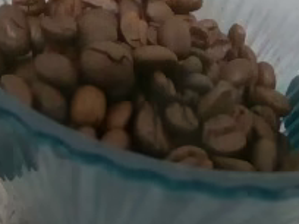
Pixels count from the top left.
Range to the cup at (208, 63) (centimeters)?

11.7 cm

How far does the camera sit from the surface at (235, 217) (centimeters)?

6.6 cm

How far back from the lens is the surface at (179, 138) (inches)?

4.2 in

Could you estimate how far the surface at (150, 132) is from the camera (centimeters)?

10.4 cm

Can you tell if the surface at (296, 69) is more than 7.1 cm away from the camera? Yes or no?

yes

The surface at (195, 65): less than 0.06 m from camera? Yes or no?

no

